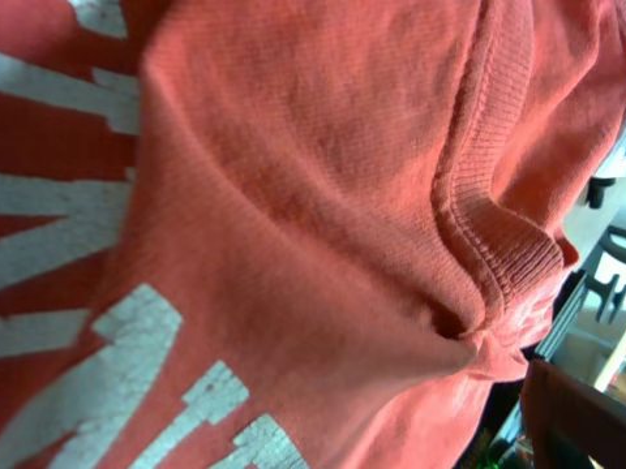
Which one is closer up, the spot at column 530, row 388 or the spot at column 599, row 438?
(A) the spot at column 530, row 388 (B) the spot at column 599, row 438
B

How far away from the viewer does the spot at column 595, row 439 sit?
(A) 23.0 centimetres (B) 6.8 centimetres (C) 12.5 centimetres
B

Is distance camera to the spot at column 531, row 383 smaller than 20 centimetres?
(A) No (B) Yes
B

Can you measure the spot at column 599, row 438 to the spot at column 530, row 388?
2.3 centimetres.

Compute the norm of the vector from the spot at column 595, row 439 to the spot at column 531, row 383.
(A) 3.5 centimetres (B) 2.2 centimetres (C) 5.6 centimetres (D) 8.8 centimetres
B

